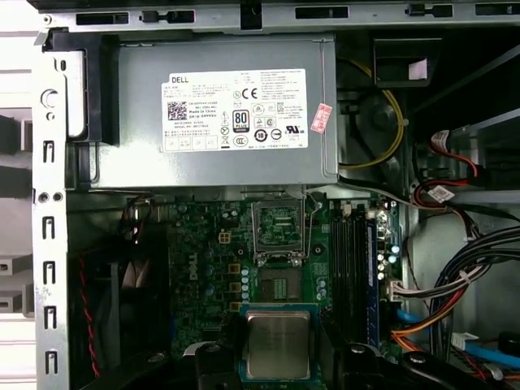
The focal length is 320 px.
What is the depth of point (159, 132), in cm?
17.2
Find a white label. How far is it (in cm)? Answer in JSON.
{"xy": [218, 110], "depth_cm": 17.2}
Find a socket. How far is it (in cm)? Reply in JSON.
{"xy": [281, 286], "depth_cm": 31.1}
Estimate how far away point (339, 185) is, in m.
0.321
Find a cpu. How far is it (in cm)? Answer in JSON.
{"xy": [278, 344], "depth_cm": 14.7}
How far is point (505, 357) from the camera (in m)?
0.269
